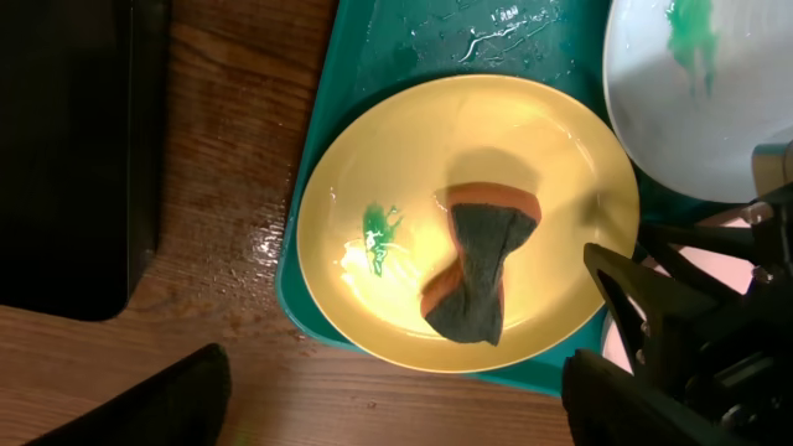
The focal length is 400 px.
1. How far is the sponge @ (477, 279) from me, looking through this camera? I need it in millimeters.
218 millimeters
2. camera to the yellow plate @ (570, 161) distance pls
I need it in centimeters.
22 centimeters
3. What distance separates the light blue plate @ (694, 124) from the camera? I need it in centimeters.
21 centimeters
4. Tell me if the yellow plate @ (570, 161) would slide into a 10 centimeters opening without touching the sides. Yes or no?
No
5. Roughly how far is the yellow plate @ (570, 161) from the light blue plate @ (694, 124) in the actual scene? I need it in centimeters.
7 centimeters
